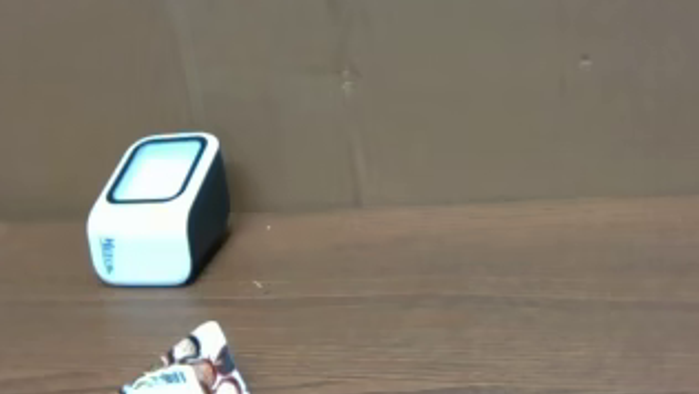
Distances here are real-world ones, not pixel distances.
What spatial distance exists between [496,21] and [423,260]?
194 millimetres

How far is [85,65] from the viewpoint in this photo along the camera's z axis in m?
0.674

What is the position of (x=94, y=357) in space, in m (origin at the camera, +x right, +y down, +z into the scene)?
(-0.175, 0.110, 0.480)

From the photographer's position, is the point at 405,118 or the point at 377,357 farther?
the point at 405,118

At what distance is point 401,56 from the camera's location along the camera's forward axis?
59.8 cm

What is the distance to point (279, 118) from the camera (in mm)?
646

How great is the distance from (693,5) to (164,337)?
1.461ft

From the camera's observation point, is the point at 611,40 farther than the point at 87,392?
Yes

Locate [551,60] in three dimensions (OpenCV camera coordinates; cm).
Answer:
(15.7, -10.5, 57.0)

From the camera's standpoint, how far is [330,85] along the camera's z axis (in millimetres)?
622

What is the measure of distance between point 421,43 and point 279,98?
0.441ft

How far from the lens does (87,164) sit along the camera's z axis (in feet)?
2.357

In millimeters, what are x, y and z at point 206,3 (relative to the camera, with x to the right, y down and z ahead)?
(-123, -165, 620)

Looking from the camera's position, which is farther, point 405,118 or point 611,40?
point 405,118

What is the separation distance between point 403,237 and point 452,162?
0.084 m

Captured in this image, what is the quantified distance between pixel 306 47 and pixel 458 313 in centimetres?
27.0

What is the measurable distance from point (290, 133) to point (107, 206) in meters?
0.175

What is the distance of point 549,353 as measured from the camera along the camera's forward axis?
0.419 meters

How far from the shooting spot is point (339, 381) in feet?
1.378

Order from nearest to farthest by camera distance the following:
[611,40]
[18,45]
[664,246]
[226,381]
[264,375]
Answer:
[226,381] < [264,375] < [664,246] < [611,40] < [18,45]

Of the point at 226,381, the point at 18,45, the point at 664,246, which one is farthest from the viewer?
the point at 18,45

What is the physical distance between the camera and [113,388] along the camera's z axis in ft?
1.453

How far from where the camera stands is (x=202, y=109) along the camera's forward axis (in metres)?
0.661
